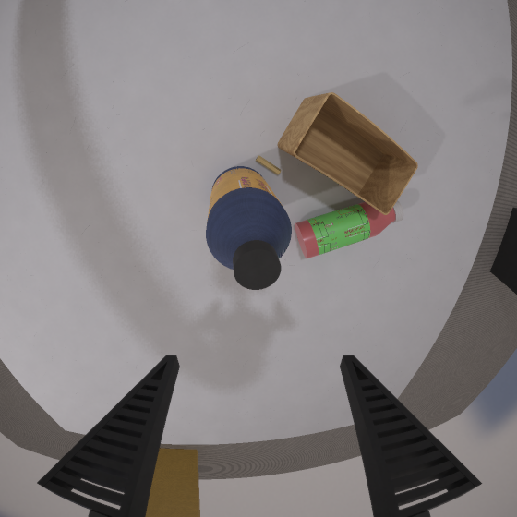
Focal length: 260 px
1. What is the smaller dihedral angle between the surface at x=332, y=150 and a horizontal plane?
0 degrees
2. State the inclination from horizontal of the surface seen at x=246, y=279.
0 degrees
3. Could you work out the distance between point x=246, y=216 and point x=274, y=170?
6 inches
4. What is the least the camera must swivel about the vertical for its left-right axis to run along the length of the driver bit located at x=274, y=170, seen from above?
34 degrees
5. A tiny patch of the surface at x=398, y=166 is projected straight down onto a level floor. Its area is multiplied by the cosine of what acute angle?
90 degrees
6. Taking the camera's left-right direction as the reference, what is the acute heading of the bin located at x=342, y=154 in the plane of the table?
29 degrees
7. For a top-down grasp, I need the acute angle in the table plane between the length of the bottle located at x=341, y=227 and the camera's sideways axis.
16 degrees
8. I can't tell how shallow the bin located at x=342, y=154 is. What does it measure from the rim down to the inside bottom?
3 inches
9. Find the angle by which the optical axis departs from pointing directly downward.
31 degrees
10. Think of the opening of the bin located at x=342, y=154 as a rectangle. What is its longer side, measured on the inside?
5 inches
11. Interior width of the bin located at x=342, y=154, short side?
3 inches
